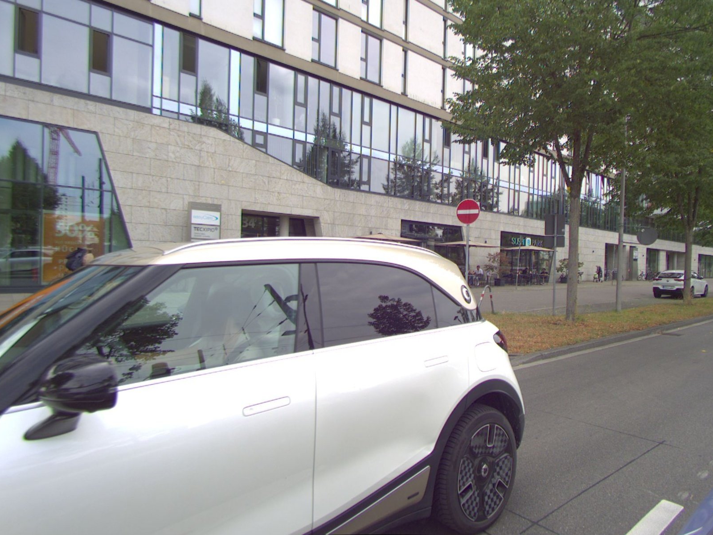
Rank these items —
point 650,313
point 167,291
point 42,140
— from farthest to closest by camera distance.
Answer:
point 42,140
point 650,313
point 167,291

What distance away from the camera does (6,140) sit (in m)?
14.5

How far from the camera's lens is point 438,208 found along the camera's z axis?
2682 centimetres

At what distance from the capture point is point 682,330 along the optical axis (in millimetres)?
10897

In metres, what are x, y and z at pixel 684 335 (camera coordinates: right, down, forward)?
(7.64, 1.53, 9.97)

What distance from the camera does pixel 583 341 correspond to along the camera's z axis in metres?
8.38

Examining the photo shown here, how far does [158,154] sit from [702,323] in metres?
19.2

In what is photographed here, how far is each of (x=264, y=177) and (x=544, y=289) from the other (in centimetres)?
1768

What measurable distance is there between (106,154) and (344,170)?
36.0ft

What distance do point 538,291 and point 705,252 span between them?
55.4 meters

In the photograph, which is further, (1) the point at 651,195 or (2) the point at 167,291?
(1) the point at 651,195

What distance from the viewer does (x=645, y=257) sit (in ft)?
156

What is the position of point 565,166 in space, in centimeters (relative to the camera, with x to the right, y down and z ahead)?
(542, -252, 1117)

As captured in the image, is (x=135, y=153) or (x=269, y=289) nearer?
(x=269, y=289)

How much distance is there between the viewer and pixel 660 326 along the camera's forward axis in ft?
35.5

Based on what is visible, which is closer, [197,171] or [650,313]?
[650,313]

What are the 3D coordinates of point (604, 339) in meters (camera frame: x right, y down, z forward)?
(5.09, 1.42, 8.84)

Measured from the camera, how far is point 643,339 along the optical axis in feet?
30.8

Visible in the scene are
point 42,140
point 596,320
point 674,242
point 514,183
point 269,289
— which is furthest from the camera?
point 674,242

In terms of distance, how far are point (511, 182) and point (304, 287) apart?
107ft

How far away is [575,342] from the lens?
8312 millimetres

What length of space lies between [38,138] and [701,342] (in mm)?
19455

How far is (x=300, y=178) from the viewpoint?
21.0 meters
